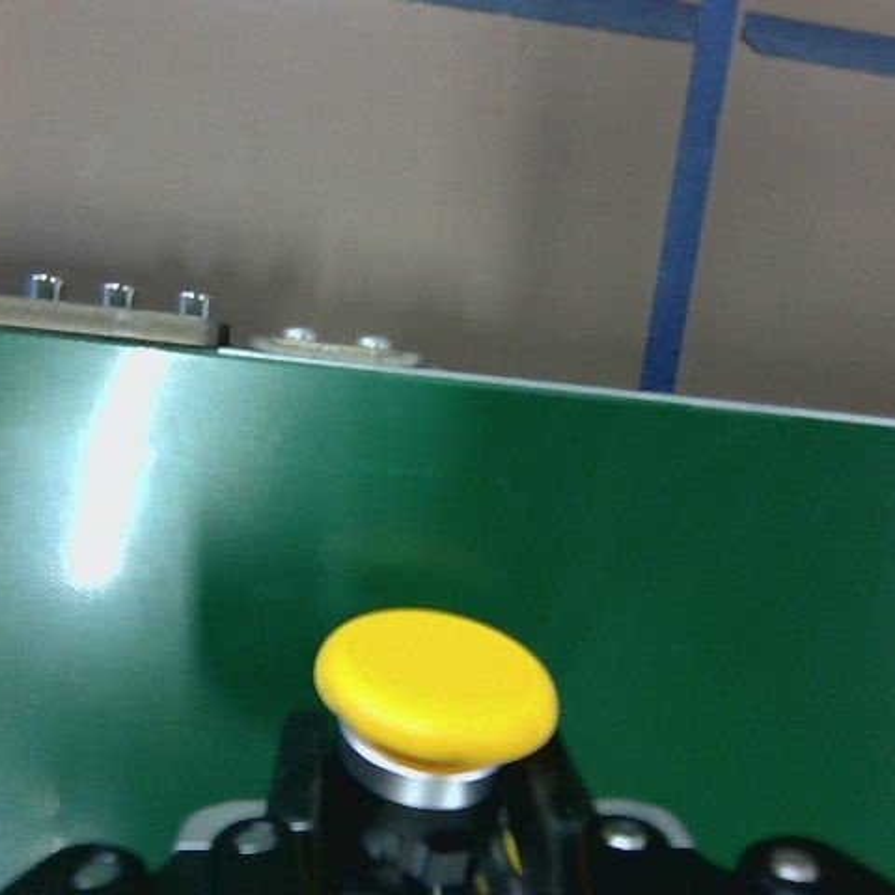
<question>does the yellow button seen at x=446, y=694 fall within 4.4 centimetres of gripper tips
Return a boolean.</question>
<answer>true</answer>
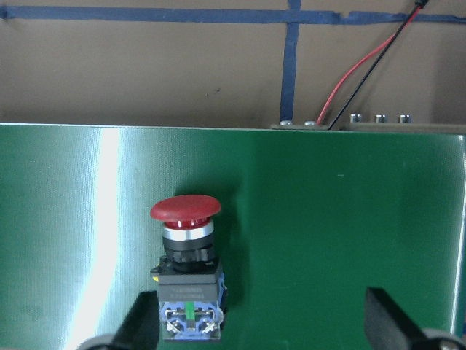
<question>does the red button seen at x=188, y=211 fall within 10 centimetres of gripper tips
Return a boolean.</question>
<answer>true</answer>
